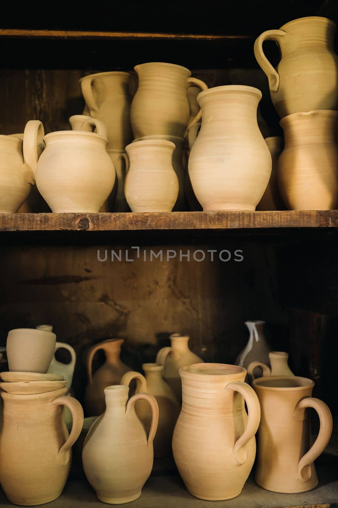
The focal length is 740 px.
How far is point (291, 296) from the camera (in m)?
1.552
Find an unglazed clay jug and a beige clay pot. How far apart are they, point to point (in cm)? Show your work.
Unglazed clay jug: at (216, 430), depth ~ 124.5 cm
Beige clay pot: at (289, 434), depth ~ 128.4 cm
Difference in the image plane ~ 12.9 cm
Depth difference = 128.4 - 124.5 = 3.9 cm
Total distance = sqrt(difference in the image plane**2 + depth difference**2) = sqrt(12.9**2 + 3.9**2) = 13.5 cm
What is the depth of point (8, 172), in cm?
127.4
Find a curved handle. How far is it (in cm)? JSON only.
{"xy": [251, 418], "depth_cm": 121.6}
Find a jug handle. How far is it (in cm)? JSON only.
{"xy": [321, 436], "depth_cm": 123.6}
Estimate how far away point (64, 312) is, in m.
1.582
